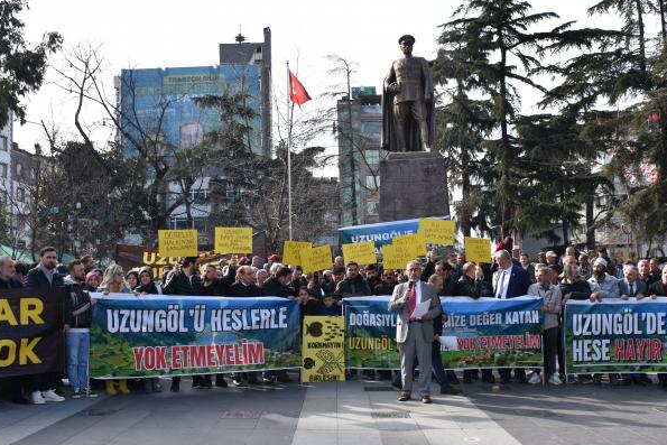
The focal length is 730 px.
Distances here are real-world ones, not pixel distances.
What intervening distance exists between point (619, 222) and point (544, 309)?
24.0 meters

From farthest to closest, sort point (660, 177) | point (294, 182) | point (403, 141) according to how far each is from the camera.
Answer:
point (294, 182), point (660, 177), point (403, 141)

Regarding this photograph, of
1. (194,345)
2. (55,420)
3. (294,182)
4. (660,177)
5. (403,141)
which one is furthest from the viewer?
(294,182)

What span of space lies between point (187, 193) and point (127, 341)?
27.9m

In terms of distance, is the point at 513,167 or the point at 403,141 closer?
the point at 403,141

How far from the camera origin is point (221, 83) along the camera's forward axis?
68.6 m

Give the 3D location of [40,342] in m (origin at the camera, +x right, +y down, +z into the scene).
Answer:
(-3.73, 1.53, 9.45)

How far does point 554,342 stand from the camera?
34.8 ft

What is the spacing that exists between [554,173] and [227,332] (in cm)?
2255

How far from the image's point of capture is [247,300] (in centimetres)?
1066

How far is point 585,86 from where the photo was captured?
2896cm

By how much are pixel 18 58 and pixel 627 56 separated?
1009 inches

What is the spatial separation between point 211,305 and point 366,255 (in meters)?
3.28

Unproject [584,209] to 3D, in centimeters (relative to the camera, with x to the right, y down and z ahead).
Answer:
(1110, -60, 3190)

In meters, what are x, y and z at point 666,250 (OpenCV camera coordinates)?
(32.84, 2.75, 70.70)

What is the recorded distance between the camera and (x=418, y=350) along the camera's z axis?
369 inches

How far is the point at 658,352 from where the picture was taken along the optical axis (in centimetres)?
1045

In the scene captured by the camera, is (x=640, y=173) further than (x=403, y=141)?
Yes

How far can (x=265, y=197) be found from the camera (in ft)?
116

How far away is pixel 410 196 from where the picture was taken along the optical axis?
15448 mm

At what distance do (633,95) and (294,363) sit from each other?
70.0 feet

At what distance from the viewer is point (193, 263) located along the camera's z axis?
11584 millimetres

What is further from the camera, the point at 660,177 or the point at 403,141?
the point at 660,177
